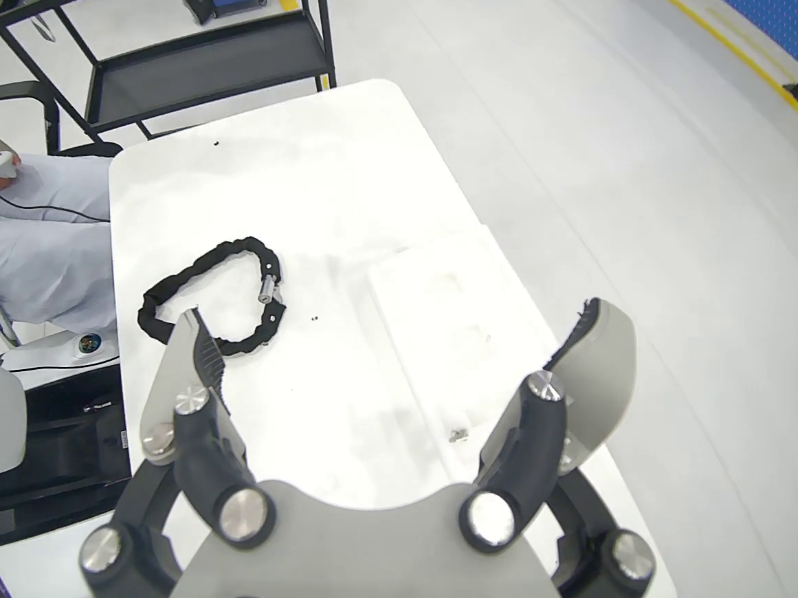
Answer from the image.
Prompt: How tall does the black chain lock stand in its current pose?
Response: 3.8 centimetres.

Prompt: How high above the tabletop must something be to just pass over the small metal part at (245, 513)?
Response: 40.6 centimetres.

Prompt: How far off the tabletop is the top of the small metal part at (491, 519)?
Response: 40.7 centimetres.

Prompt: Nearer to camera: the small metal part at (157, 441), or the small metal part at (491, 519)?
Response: The small metal part at (491, 519).

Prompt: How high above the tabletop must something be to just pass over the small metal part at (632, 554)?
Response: 39.5 centimetres.

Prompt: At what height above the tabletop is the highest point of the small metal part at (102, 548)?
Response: 39.4 centimetres.

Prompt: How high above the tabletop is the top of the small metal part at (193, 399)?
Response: 38.2 centimetres.

